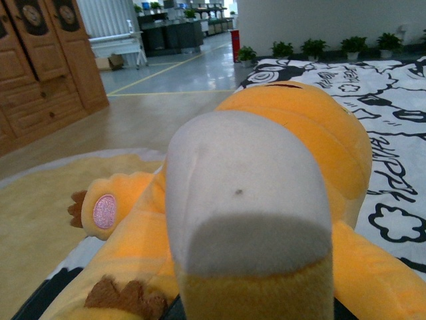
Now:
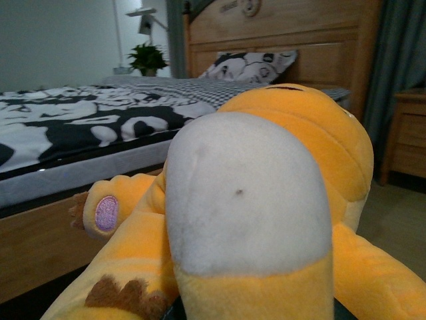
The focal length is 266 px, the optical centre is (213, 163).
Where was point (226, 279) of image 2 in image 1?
moved
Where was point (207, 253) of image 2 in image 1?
moved
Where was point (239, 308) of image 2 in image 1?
moved
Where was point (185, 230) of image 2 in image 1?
moved
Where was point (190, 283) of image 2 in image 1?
moved
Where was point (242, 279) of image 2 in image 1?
moved
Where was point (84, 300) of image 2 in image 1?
on the gripper
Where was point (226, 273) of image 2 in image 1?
moved
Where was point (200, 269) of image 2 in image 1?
moved
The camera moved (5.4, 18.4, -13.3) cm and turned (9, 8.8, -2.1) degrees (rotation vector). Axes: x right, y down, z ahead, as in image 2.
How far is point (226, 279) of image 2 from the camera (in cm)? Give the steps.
Same point in image 1: it moved, so can't triangulate
Depth by eye: about 7.2 cm
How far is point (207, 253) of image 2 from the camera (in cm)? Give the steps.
Same point in image 1: it moved, so can't triangulate
Depth by eye: about 7.3 cm
